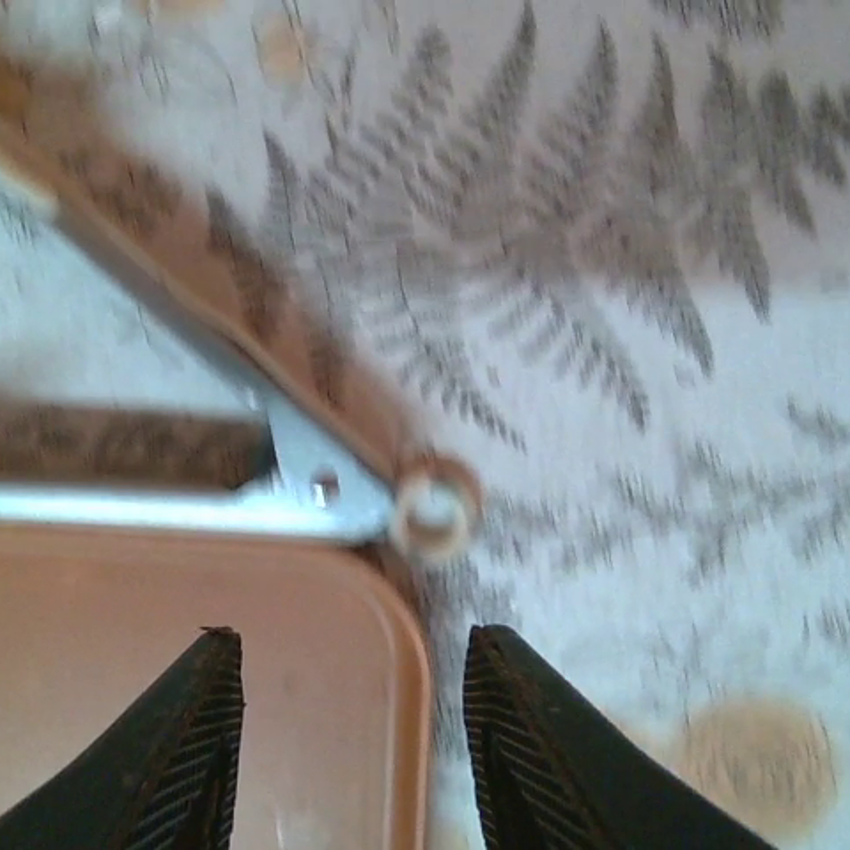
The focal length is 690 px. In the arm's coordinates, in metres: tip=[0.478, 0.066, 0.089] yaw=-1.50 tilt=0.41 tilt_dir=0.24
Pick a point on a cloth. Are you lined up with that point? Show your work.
Cloth: at (576, 239)
Going straight down, the gripper lands at: (376, 542)
Gap right in the picture ≈ 0.048 m
Gap up in the picture ≈ 0.072 m
Picture right, in the arm's axes = (cos(yaw), sin(yaw)) = (cos(-1.50), sin(-1.50)) = (0.071, -0.997)
Picture up, in the arm's axes = (-sin(yaw), cos(yaw)) = (0.997, 0.071)
Move = gap right × picture right + gap up × picture up = 0.048 × (0.071, -0.997) + 0.072 × (0.997, 0.071) = (0.075, -0.043) m
Target = tip + move = (0.478, 0.066) + (0.075, -0.043) = (0.553, 0.023) m
Distance to move = √(0.075² + (-0.043)²) = 0.086 m
Lined up (within 0.02 m)? 0.086 ≥ 0.02, so no
